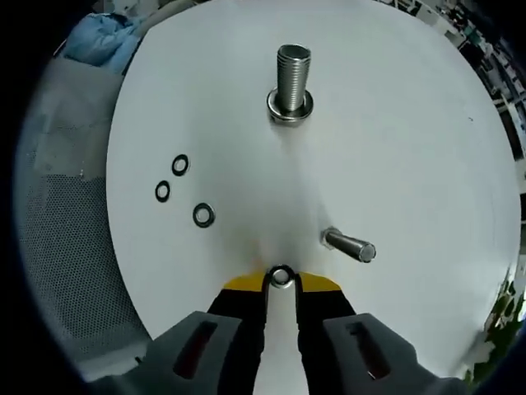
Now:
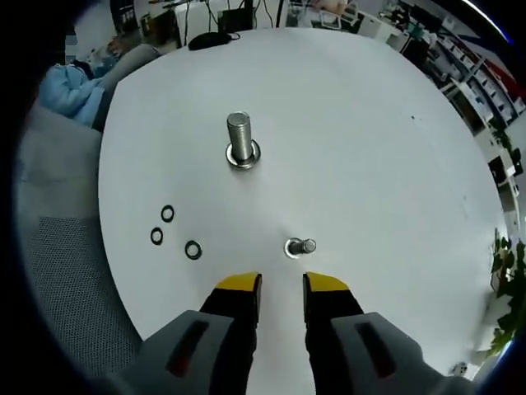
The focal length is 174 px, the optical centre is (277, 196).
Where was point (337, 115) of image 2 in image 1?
[402, 91]
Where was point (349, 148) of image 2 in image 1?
[411, 132]
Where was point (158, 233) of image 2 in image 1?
[164, 188]
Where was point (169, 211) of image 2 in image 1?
[182, 162]
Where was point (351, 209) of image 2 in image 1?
[403, 204]
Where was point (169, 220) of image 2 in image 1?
[180, 174]
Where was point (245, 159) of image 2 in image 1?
[292, 110]
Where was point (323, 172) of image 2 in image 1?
[381, 151]
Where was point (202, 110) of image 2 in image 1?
[242, 51]
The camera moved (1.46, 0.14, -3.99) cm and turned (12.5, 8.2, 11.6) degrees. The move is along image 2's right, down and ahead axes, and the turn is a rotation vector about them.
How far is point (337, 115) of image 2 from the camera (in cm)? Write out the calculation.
Same point in image 1: (402, 91)
Lens distortion: too large to triangulate
Depth by eye ≈ 22.7 cm
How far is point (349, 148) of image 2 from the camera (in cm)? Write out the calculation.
Same point in image 1: (411, 132)
Lens distortion: too large to triangulate
Depth by eye ≈ 20.8 cm
